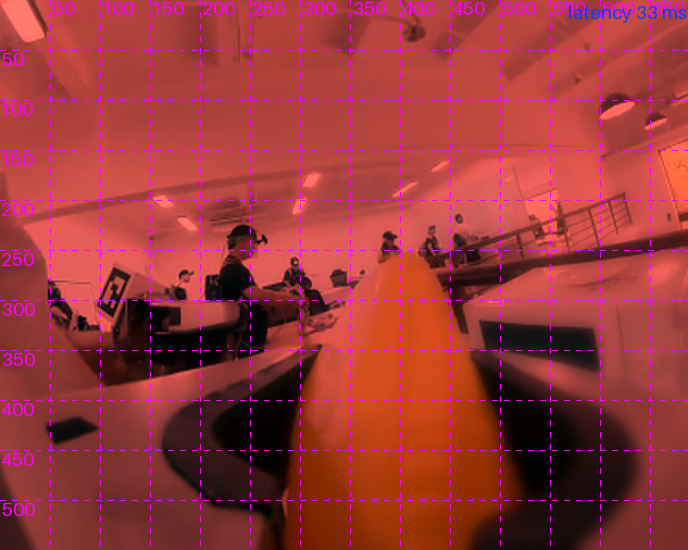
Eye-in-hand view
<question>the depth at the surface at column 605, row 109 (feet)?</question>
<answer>6.9 ft</answer>
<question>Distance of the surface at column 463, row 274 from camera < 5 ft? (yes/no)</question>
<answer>yes</answer>
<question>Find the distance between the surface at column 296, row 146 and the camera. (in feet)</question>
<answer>8.5 ft</answer>
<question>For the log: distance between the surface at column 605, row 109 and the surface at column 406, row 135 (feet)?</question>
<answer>8.7 ft</answer>
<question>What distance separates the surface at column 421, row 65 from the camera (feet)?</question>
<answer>9.4 ft</answer>
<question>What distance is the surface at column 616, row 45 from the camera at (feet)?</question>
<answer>7.1 ft</answer>
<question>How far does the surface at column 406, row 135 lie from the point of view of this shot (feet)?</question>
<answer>9.6 ft</answer>
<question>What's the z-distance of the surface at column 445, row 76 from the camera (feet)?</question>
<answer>10.1 ft</answer>
